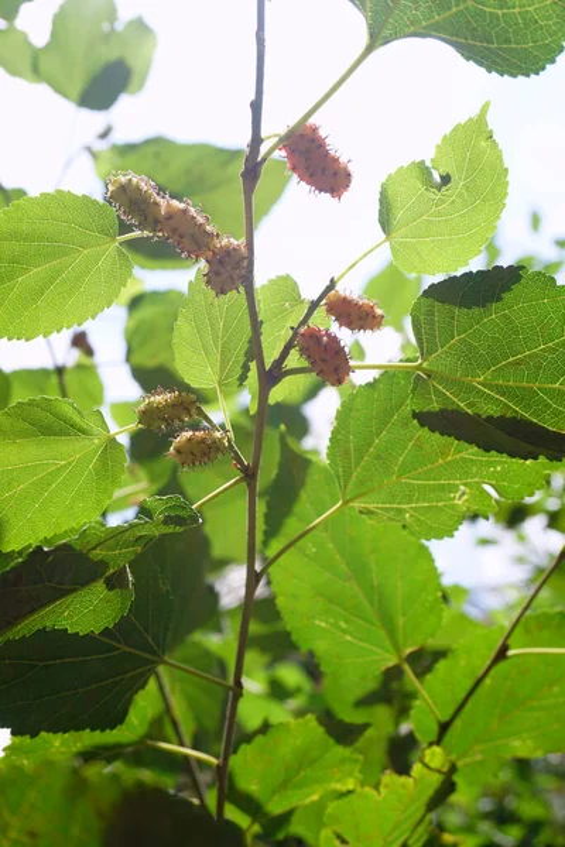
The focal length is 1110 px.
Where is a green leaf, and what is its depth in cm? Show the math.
Position in the image: (418, 465)
Opposite edges: (334, 431), (520, 499)
Span in the image = √((520 - 334)² + (499 - 431)²) = 198 px
Actual span ≈ 6.4 cm
Distance from the camera = focal length × actual span / span in the image = 1110 × 6.4 / 198 = 35.9 cm
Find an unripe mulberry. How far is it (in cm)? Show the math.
Position in the image: (317, 161)
Opposite edges: (293, 133), (343, 192)
Span in the image = √((343 - 293)² + (192 - 133)²) = 77 px
Actual span ≈ 2.4 cm
Distance from the camera = focal length × actual span / span in the image = 1110 × 2.4 / 77 = 34.6 cm
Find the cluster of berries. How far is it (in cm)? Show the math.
Position in the image: (180, 229)
Opposite edges: (110, 177), (243, 275)
Span in the image = √((243 - 110)² + (275 - 177)²) = 165 px
Actual span ≈ 4.9 cm
Distance from the camera = focal length × actual span / span in the image = 1110 × 4.9 / 165 = 33.0 cm
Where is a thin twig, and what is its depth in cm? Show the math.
Position in the image: (181, 739)
Opposite edges: (157, 669), (205, 805)
Span in the image = √((205 - 157)² + (805 - 669)²) = 144 px
Actual span ≈ 5.2 cm
Distance from the camera = focal length × actual span / span in the image = 1110 × 5.2 / 144 = 40.1 cm
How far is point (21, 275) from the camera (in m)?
0.33
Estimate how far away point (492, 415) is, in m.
0.32
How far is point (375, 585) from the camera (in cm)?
41.4
